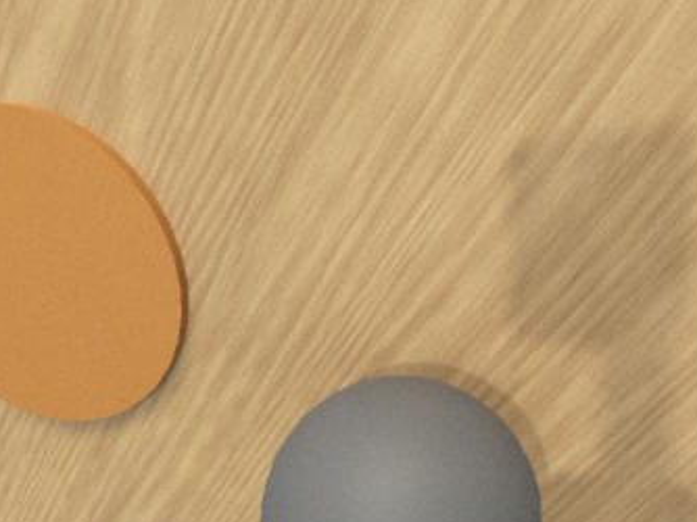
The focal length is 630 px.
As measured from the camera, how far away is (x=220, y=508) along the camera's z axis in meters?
0.194

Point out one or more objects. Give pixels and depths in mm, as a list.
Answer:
- coaster (36, 259): 180 mm

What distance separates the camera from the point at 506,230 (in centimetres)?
14.6

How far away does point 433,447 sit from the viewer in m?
0.117

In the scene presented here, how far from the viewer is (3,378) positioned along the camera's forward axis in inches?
7.72

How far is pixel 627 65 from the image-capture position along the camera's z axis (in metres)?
0.130

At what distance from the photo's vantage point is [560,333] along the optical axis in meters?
0.149

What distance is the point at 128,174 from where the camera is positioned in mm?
165
